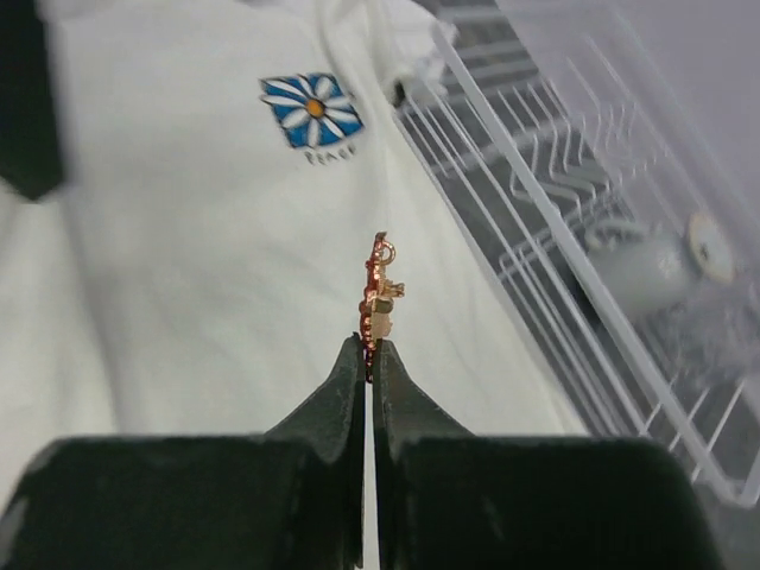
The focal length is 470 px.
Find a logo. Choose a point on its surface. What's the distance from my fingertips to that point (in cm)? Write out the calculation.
Where the fingertips would meet: pixel (371, 351), depth: about 14.9 cm
Logo: pixel (315, 115), depth: about 39.1 cm
Ahead = object depth - fingertip depth = 39.1 - 14.9 = 24.2 cm
Right of the fingertips: about -5.1 cm
Down from the fingertips: about -16.5 cm
Distance = sqrt(ahead^2 + right^2 + down^2) = sqrt(24.2^2 + (-5.1)^2 + (-16.5)^2) = 29.7 cm
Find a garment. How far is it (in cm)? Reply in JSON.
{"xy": [244, 160], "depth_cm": 34.4}
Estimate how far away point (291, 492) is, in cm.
3.4
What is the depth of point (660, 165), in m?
0.56
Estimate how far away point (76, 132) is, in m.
0.29
